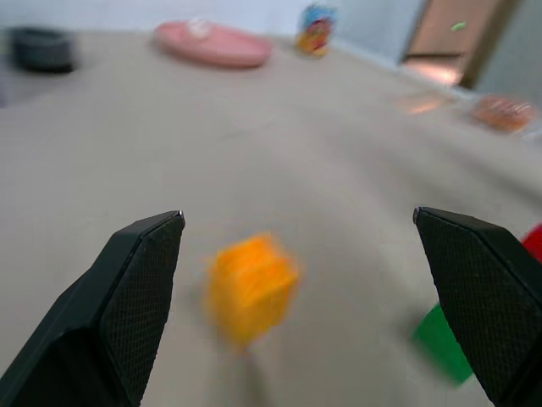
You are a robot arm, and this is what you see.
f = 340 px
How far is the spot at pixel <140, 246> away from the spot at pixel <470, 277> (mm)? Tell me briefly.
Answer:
Estimated: 74mm.
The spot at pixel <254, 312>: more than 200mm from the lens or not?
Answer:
no
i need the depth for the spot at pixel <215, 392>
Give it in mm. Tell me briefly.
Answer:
Looks like 144mm.
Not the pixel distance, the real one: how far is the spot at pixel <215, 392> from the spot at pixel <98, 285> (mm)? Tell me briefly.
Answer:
106mm or so.
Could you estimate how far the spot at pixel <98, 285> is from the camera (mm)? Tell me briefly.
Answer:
Depth: 62mm.
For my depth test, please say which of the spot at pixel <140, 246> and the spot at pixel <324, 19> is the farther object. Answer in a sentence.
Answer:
The spot at pixel <324, 19> is deeper.
